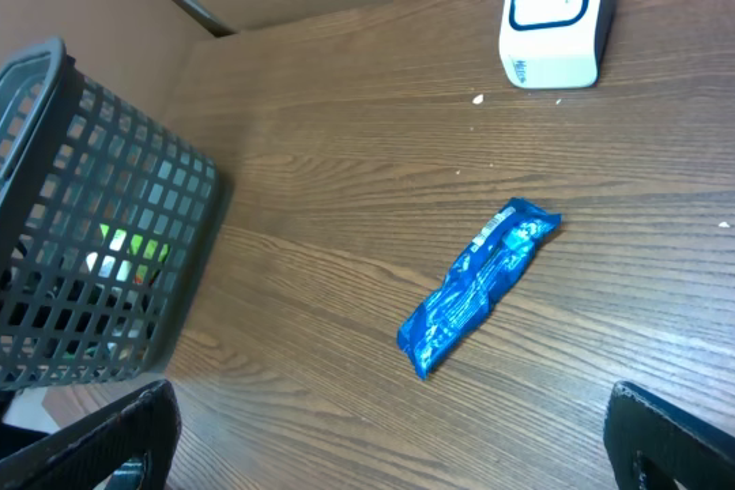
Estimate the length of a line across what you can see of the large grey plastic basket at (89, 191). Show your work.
Real size ≈ 38.3 cm
Edge pixels: (90, 80), (90, 381)
Apparent size = 381 - 80 = 301 px
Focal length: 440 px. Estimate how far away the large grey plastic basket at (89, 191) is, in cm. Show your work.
Depth = focal length · real size / apparent size = 440 · 38.3 / 301 = 56.0 cm
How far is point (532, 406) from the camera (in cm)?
36.9
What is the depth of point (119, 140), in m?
0.546
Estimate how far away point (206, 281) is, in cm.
67.6
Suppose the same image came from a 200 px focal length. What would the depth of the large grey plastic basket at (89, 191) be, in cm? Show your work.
Depth = focal length · real size / apparent size = 200 · 38.3 / 301 = 25.4 cm
